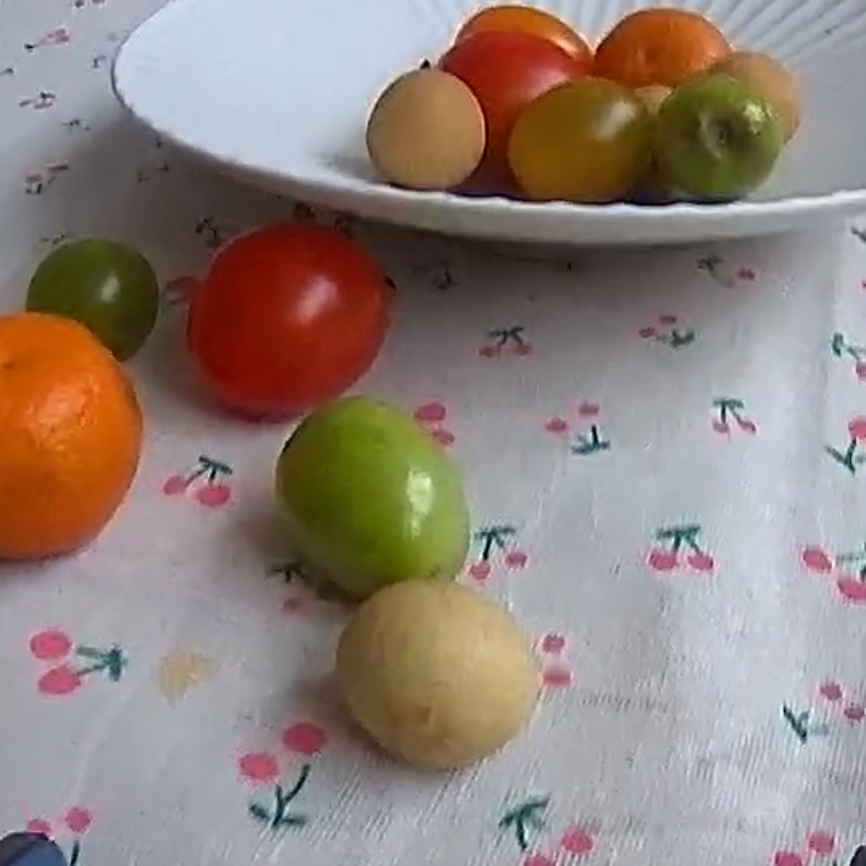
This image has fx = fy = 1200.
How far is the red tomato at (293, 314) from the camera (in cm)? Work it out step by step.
True size ~ 3.8 cm
Edge pixels: (193, 365), (381, 271)
Size in the image = sqrt((381 - 193)**2 + (365 - 271)**2) = 210 px
Depth = focal length * true size / size in the image = 1200 * 3.8 / 210 = 21.7 cm
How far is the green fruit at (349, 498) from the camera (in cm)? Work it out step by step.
True size ~ 2.8 cm
Edge pixels: (281, 514), (462, 472)
Size in the image = sqrt((462 - 281)**2 + (514 - 472)**2) = 186 px
Depth = focal length * true size / size in the image = 1200 * 2.8 / 186 = 18.1 cm
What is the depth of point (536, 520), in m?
0.200
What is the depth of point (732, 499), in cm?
20.2
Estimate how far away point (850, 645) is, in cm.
18.2
